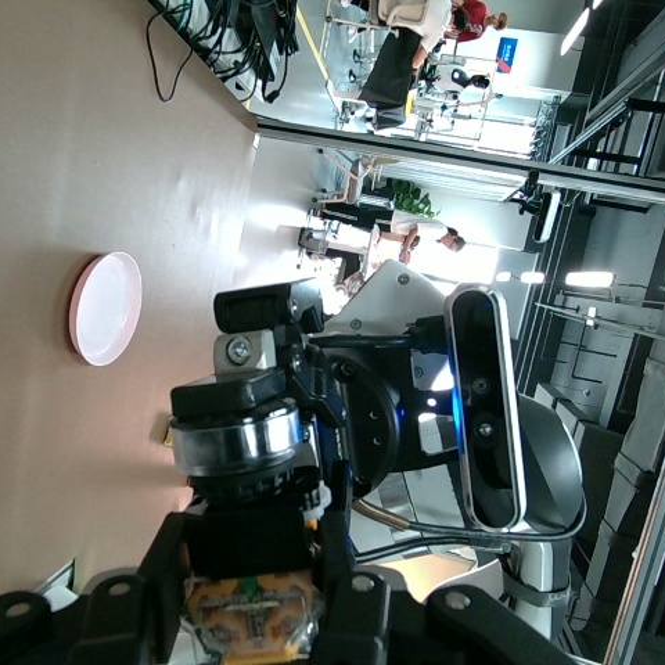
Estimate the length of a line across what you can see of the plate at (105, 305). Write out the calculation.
Actual span ≈ 18.9 cm
Edge pixels: (95, 365), (114, 253)
Span in the image = √((114 - 95)² + (365 - 253)²) = 114 px
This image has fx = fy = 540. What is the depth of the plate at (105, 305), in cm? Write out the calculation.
Depth = focal length × actual span / span in the image = 540 × 18.9 / 114 = 89.5 cm
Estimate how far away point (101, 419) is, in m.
0.972
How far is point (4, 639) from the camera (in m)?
0.100
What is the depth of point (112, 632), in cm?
9.6
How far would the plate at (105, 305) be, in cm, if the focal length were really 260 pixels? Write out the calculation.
Depth = focal length × actual span / span in the image = 260 × 18.9 / 114 = 43.1 cm
